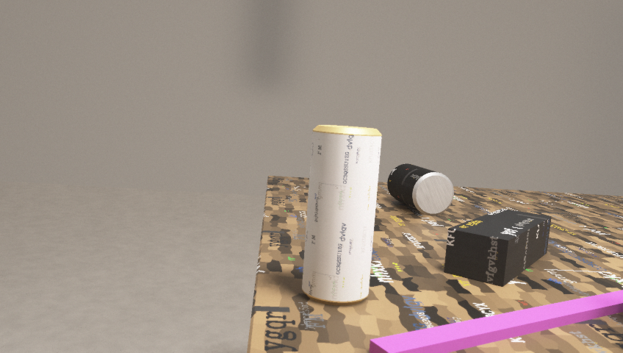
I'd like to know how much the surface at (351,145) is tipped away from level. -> about 90°
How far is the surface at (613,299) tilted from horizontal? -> about 0°
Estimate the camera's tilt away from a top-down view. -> about 83°
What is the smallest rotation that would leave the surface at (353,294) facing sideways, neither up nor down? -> about 0°
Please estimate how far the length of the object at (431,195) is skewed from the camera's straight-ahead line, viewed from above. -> about 11°
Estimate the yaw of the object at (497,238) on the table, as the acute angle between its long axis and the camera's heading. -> about 36°
